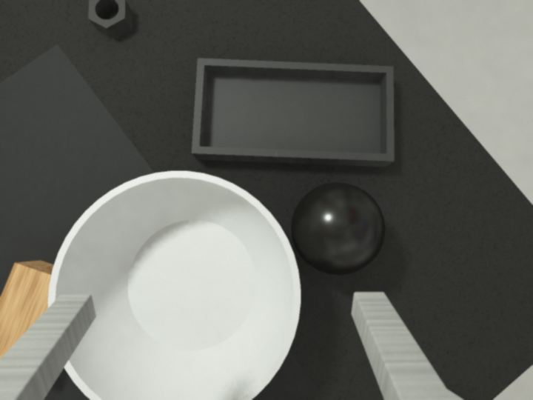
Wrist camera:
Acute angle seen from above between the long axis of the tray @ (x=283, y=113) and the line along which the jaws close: 2°
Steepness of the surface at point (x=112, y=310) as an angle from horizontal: 52°
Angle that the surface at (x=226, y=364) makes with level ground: 54°
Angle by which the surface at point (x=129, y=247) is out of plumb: 43°
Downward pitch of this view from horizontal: 83°
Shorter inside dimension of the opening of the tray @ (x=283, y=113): 2 inches
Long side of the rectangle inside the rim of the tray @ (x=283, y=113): 5 inches
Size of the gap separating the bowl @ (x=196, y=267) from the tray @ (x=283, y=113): 1 inch
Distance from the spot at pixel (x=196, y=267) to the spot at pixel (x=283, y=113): 5 inches
